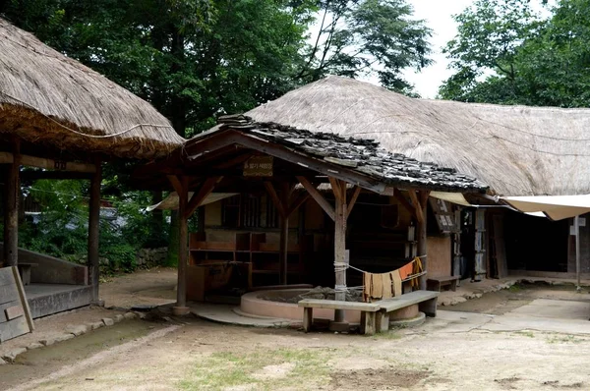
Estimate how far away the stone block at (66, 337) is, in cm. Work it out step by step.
Endpoints: (55, 338), (75, 335)
Real size ~ 24.6 cm
Apparent size = sqrt((75 - 55)**2 + (338 - 335)**2) = 20 px
Focal length ~ 740 px
Distance from the camera = focal length * real size / apparent size = 740 * 24.6 / 20 = 910.2 cm
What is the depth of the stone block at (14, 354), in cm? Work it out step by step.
Endpoints: (2, 361), (26, 348)
Real size ~ 29.6 cm
Apparent size = sqrt((26 - 2)**2 + (361 - 348)**2) = 27 px
Distance from the camera = focal length * real size / apparent size = 740 * 29.6 / 27 = 811.3 cm
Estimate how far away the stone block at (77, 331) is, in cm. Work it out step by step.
Endpoints: (66, 332), (87, 328)
Real size ~ 27.8 cm
Apparent size = sqrt((87 - 66)**2 + (332 - 328)**2) = 21 px
Distance from the camera = focal length * real size / apparent size = 740 * 27.8 / 21 = 979.6 cm
